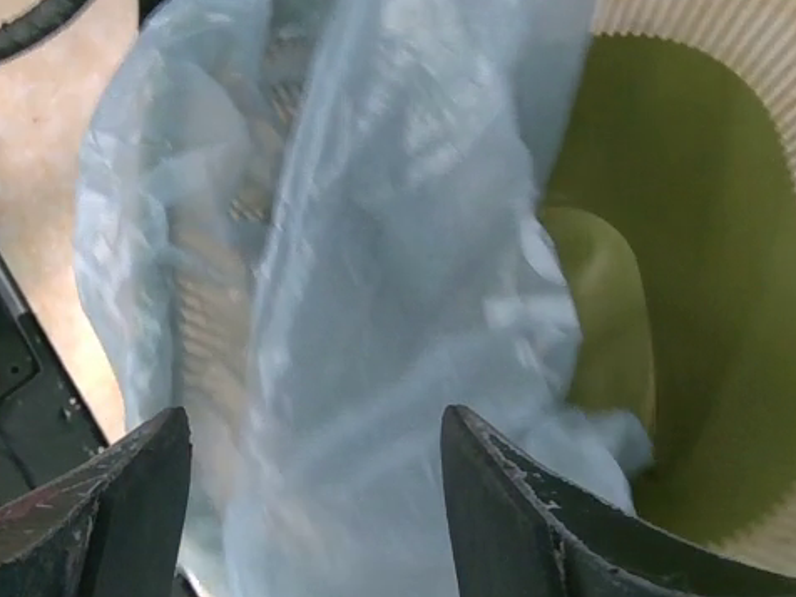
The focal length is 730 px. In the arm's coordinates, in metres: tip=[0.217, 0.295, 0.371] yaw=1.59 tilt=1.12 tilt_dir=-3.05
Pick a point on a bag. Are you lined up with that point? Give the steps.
Bag: pixel (360, 246)
Where the gripper would land, going straight down: (355, 442)
Gap right in the image ≈ 0.003 m
Gap up in the image ≈ 0.059 m
Image right, in the arm's axes = (cos(yaw), sin(yaw)) = (cos(1.59), sin(1.59)) = (-0.019, 1.000)
Image up, in the arm's axes = (-sin(yaw), cos(yaw)) = (-1.000, -0.019)
Move = gap right × image right + gap up × image up = 0.003 × (-0.019, 1.000) + 0.059 × (-1.000, -0.019) = (-0.059, 0.002) m
Target = tip + move = (0.217, 0.295) + (-0.059, 0.002) = (0.158, 0.297) m
Length of the move = √((-0.059)² + 0.002²) = 0.059 m
Lined up (within 0.02 m)? 0.059 ≥ 0.02, so no
